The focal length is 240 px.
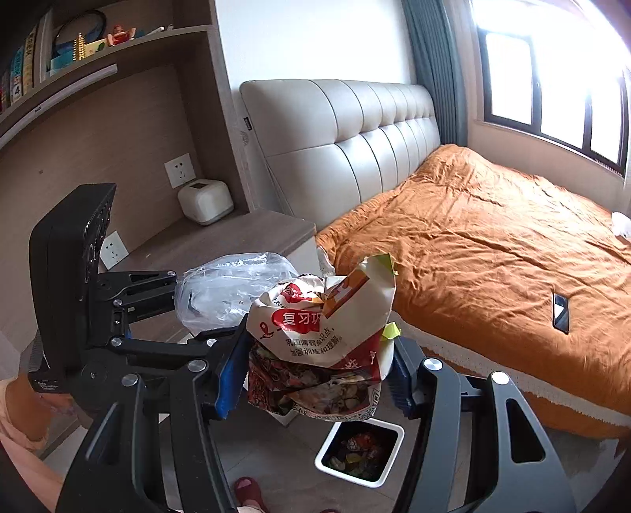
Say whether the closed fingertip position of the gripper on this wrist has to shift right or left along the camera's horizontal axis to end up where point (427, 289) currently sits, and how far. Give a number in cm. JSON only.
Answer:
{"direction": "right", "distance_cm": 34.3}

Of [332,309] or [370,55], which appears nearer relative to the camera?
[332,309]

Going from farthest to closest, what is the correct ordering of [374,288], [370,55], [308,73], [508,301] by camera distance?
[370,55] > [308,73] > [508,301] > [374,288]

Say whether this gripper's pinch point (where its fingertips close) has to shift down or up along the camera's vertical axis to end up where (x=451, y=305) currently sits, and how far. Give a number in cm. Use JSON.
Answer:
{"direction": "down", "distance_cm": 9.8}

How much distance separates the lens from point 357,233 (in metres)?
0.910

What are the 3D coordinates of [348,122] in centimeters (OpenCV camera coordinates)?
(13.1, -53.6, 83.7)

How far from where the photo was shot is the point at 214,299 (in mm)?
141

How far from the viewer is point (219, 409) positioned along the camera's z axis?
58 mm

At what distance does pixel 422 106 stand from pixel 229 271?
1862 millimetres

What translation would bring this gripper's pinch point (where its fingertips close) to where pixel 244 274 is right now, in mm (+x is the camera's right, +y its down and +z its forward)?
(-49, -26, 31)

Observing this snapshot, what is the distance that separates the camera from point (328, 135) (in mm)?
786

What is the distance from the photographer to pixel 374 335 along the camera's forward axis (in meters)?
0.074

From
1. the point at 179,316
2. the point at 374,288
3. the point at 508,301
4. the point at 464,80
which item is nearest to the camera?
the point at 374,288

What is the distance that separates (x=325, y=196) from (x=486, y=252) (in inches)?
25.11

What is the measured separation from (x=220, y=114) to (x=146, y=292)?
0.478 metres

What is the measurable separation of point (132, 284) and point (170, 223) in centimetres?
60.0

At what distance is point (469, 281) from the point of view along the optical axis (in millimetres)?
652

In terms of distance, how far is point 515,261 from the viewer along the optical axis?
2.182 ft

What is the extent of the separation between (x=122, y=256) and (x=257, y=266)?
2.087 feet

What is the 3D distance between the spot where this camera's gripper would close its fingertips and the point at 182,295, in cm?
8.7

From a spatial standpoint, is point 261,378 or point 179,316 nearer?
point 261,378

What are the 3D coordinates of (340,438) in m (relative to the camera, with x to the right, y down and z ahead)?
(0.089, 0.607, 0.652)

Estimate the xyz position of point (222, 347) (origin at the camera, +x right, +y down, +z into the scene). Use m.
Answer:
(-0.034, 0.033, 0.080)

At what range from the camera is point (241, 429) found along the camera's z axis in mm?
825

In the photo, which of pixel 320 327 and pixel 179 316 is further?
pixel 179 316

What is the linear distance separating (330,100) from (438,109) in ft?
4.890

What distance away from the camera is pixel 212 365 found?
0.070 metres
